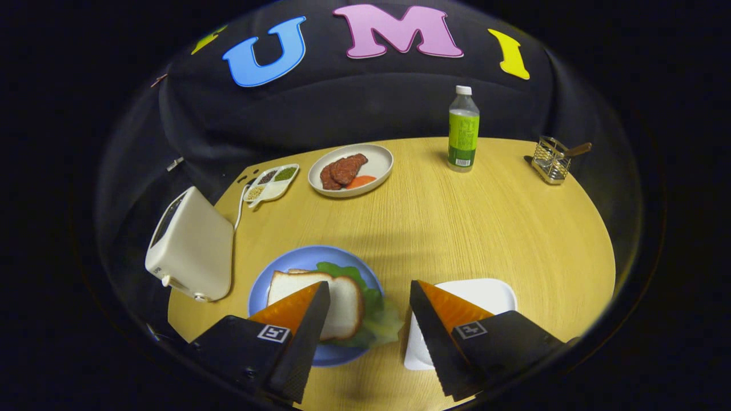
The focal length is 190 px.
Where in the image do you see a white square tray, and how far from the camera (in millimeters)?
[490,294], 181 millimeters

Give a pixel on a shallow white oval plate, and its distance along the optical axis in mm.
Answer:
(377, 157), 453 mm

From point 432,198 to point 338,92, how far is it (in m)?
0.45

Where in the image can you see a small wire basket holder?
[550,160]

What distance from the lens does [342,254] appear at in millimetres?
251

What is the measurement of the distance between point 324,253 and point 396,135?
491 millimetres

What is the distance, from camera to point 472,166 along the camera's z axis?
37.7 cm

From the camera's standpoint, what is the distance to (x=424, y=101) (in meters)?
0.45

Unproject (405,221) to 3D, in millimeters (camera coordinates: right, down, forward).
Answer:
(58, 17, 308)

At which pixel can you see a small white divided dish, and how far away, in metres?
[273, 184], 0.456 metres

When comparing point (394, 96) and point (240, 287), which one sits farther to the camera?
point (394, 96)

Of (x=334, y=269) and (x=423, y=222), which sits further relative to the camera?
(x=423, y=222)

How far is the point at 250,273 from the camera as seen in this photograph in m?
0.28

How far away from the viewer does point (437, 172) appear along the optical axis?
0.38 metres

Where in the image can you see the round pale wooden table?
(457, 228)

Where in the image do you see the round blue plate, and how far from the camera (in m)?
(296, 260), 0.261 m

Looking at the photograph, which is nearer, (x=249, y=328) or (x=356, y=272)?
(x=249, y=328)

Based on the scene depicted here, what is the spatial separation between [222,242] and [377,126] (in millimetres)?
561

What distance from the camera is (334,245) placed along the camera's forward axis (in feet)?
0.98

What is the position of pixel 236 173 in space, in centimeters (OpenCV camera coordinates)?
(-66.0, -22.2, 73.2)

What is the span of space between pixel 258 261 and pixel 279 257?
87mm

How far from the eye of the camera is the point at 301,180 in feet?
1.53

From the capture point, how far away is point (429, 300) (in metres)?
0.11
